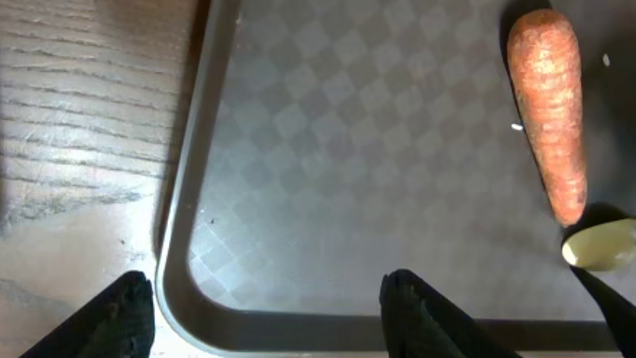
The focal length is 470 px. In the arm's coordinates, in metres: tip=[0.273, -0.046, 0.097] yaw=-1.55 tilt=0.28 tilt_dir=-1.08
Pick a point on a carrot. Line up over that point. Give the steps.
Carrot: pixel (544, 61)
Where the gripper would land: (198, 134)
Gap right in the picture ≈ 0.140 m
Gap up in the picture ≈ 0.029 m
Picture right, in the arm's axes = (cos(yaw), sin(yaw)) = (cos(-1.55), sin(-1.55)) = (0.021, -1.000)
Picture up, in the arm's axes = (-sin(yaw), cos(yaw)) = (1.000, 0.021)
Move = gap right · picture right + gap up · picture up = 0.140 · (0.021, -1.000) + 0.029 · (1.000, 0.021) = (0.032, -0.139) m
Goal = tip + move = (0.273, -0.046) + (0.032, -0.139) = (0.305, -0.185) m
Distance to move = √(0.032² + (-0.139)²) = 0.143 m
Lined up to begin with (within 0.02 m)? 0.143 ≥ 0.02, so no
